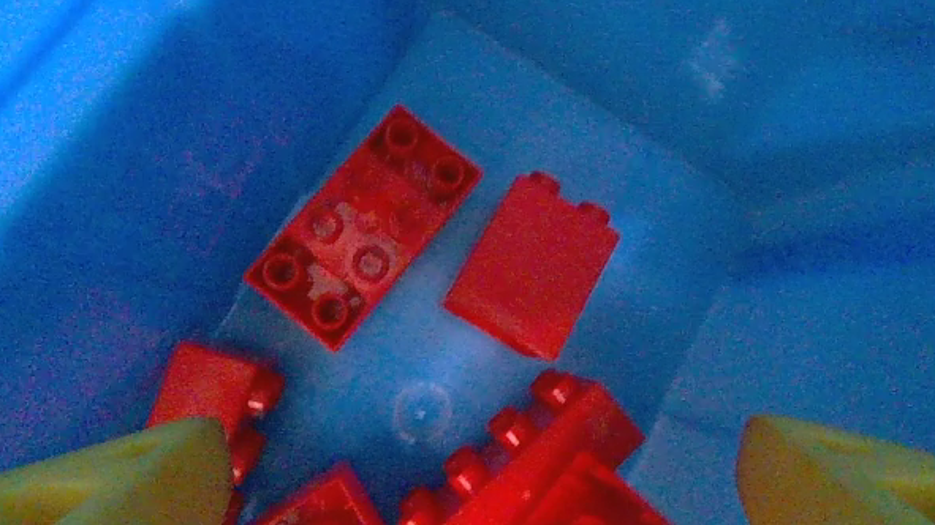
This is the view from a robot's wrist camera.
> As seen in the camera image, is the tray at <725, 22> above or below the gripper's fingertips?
above
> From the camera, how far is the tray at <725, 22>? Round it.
about 13cm
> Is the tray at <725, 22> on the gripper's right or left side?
right
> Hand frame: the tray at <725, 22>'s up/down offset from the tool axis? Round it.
up: 5cm
